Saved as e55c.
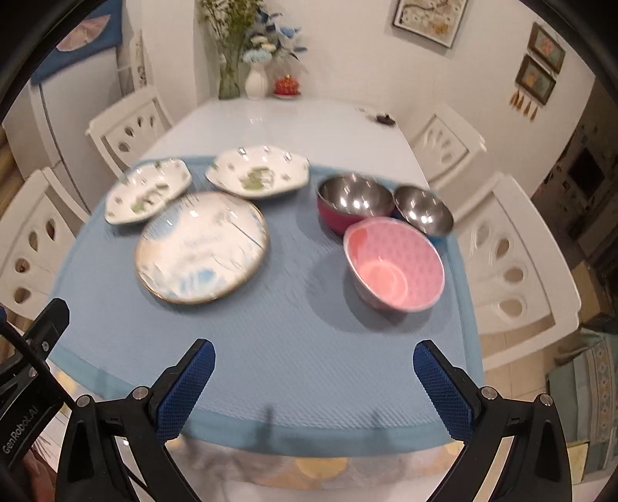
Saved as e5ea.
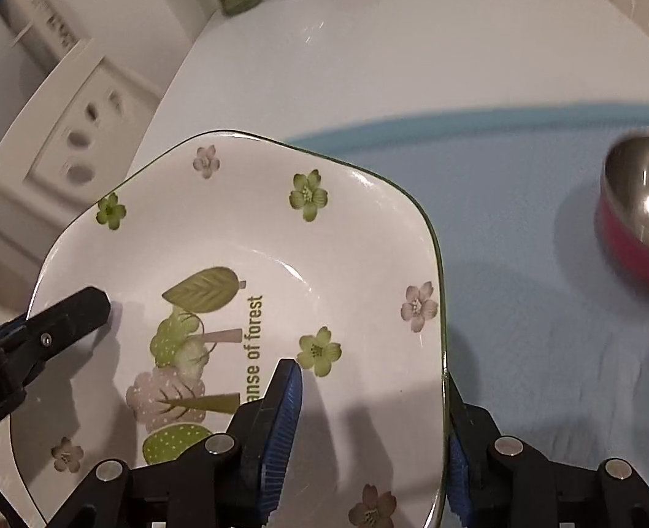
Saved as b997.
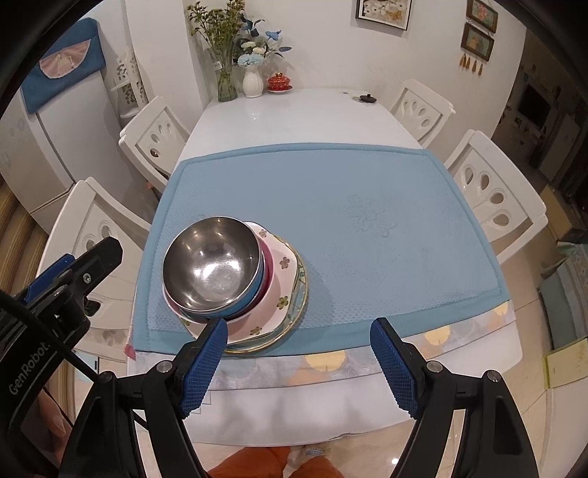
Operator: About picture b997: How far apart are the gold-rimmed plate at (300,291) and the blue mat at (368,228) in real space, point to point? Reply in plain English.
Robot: The estimated distance from the blue mat at (368,228) to the gold-rimmed plate at (300,291) is 186 mm.
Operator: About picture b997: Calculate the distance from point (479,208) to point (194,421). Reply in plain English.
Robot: The actual distance between point (479,208) and point (194,421) is close to 760 mm.
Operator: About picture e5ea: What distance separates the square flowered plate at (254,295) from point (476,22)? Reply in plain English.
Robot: From the square flowered plate at (254,295) to point (476,22) it is 460 mm.
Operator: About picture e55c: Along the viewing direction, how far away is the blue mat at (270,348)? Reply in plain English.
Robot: Seen from the camera, the blue mat at (270,348) lies at a depth of 242 mm.
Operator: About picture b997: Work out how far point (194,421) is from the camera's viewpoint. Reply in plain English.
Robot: By my estimate, point (194,421) is 229 mm from the camera.
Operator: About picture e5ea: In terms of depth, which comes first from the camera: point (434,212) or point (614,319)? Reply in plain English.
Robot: From the camera's viewpoint, the closer of point (434,212) and point (614,319) is point (614,319).
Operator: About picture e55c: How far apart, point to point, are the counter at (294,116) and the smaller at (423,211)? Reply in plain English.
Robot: As the crow flies, the counter at (294,116) to the smaller at (423,211) is 503 mm.
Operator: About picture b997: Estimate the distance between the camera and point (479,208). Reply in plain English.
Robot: The camera is separated from point (479,208) by 446 mm.
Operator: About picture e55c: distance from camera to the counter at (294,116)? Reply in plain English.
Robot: The distance from the camera to the counter at (294,116) is 611 mm.
